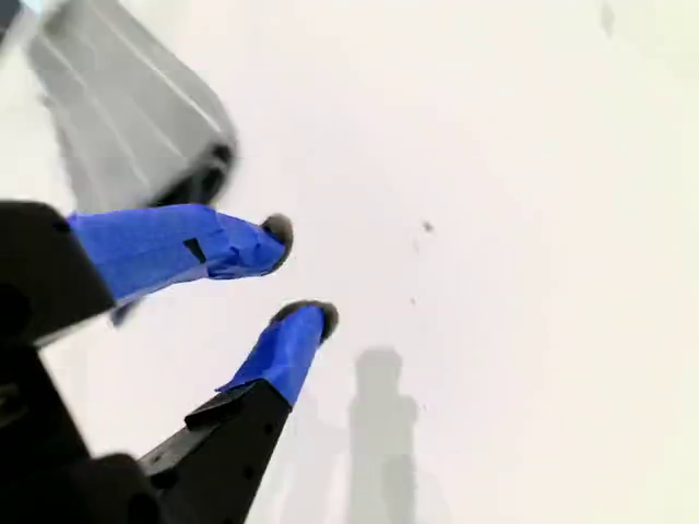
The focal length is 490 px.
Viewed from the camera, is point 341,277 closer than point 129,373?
Yes

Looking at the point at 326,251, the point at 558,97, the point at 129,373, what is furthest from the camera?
the point at 129,373

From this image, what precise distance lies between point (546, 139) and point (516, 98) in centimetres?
1.8

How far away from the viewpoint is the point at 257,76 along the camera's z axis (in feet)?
0.780

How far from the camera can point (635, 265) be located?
130mm

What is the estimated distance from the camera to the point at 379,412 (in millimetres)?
161

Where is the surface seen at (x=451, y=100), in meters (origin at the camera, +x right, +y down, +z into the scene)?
(0.034, -0.056, 0.173)

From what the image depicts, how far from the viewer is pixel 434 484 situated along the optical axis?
145mm

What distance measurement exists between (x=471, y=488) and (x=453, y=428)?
0.016 meters

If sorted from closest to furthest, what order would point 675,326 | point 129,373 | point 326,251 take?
1. point 675,326
2. point 326,251
3. point 129,373

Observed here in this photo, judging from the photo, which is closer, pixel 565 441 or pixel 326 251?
pixel 565 441

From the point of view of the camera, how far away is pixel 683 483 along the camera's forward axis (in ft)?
0.372

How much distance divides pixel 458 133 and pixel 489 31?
0.037 m

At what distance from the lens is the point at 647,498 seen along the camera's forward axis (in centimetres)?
11.7

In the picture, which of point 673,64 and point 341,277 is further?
point 341,277

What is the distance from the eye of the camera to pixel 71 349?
279mm

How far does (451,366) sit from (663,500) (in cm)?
6.1

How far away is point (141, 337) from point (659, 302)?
0.220 m

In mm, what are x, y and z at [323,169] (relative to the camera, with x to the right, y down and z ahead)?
(-12, -37, 201)

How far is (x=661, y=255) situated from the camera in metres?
0.127

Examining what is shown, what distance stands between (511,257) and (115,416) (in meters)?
0.203

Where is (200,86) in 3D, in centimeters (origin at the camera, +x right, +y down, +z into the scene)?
(-8.0, -9.1, 25.9)

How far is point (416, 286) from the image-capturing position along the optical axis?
0.165 meters
